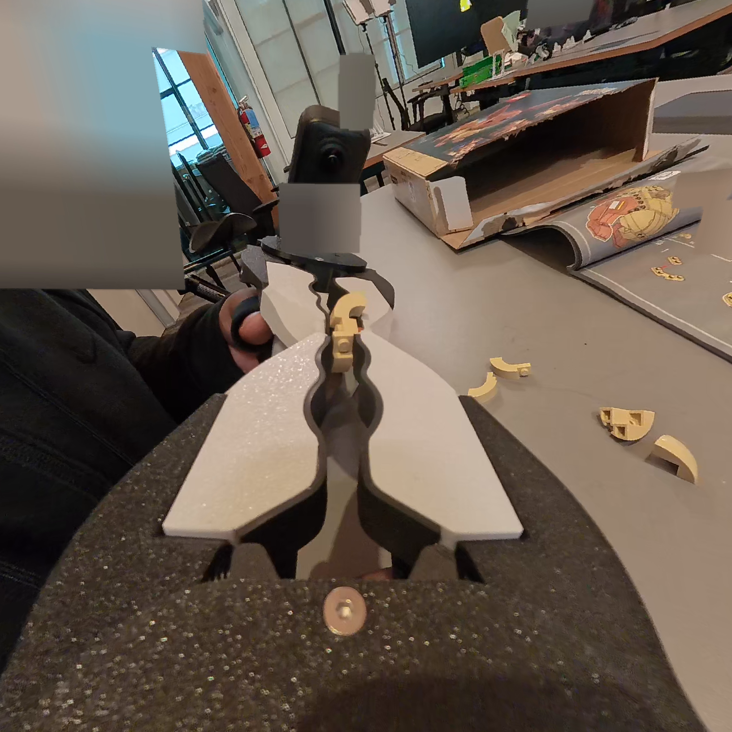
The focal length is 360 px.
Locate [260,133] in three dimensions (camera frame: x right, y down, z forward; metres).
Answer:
(-0.805, -1.739, 2.643)

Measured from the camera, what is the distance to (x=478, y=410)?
0.307ft

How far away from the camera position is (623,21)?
2591 millimetres

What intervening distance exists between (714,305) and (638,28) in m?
2.964

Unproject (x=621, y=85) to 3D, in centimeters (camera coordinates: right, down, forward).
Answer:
(28.6, -31.7, 42.6)

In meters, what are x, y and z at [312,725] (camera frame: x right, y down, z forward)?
(-0.006, 0.040, 0.040)

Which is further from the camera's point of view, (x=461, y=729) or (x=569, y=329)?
(x=569, y=329)

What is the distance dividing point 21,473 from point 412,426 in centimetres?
18.3

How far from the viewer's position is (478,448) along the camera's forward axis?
0.083 metres

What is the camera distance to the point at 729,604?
0.446 feet

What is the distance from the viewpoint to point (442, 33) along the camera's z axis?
421.9cm

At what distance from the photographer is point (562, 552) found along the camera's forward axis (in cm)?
6.4

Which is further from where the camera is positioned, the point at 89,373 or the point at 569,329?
the point at 569,329

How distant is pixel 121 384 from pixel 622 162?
0.577 m

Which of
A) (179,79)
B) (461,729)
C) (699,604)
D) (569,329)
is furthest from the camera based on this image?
(179,79)

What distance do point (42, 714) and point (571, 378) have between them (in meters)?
0.255

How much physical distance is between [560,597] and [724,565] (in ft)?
0.459

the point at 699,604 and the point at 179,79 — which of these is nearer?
the point at 699,604

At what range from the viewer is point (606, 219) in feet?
0.959

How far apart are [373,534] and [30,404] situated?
20.6 centimetres

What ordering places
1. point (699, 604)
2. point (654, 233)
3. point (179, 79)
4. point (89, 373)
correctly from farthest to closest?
point (179, 79)
point (654, 233)
point (89, 373)
point (699, 604)

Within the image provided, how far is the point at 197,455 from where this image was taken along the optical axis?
0.075 m

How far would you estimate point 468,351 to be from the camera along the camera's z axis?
285 mm
